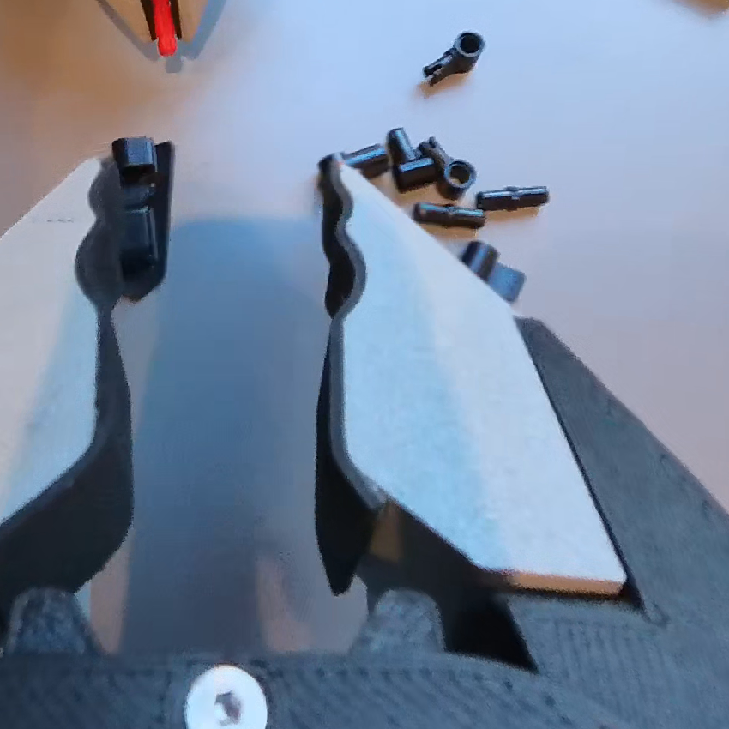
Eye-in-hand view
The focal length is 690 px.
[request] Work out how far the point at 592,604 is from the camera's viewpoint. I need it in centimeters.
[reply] 7.2 cm
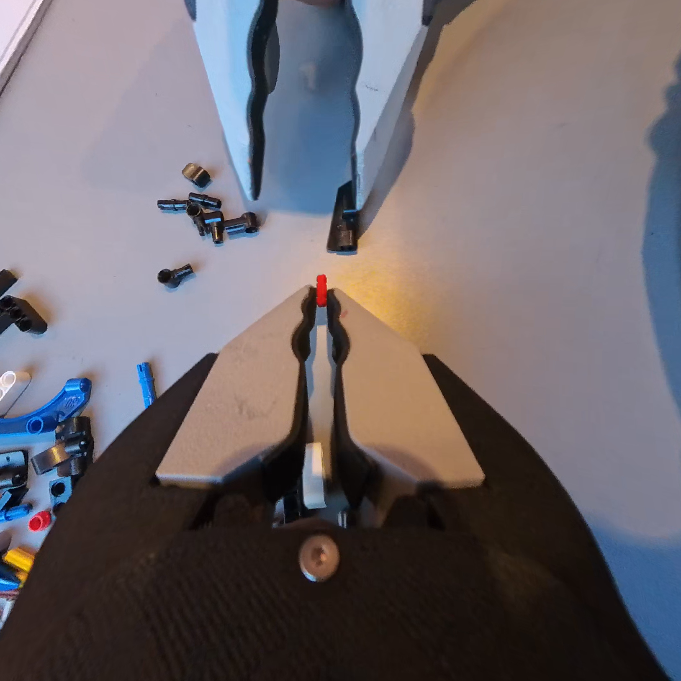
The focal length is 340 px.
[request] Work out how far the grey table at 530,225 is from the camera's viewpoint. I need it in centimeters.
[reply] 16.6 cm
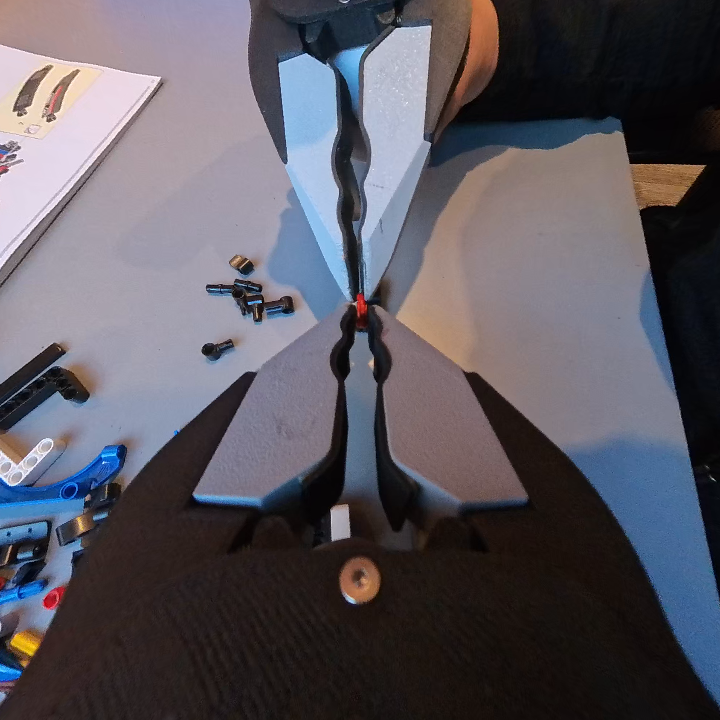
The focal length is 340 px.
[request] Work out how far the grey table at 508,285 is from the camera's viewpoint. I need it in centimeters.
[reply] 20.3 cm
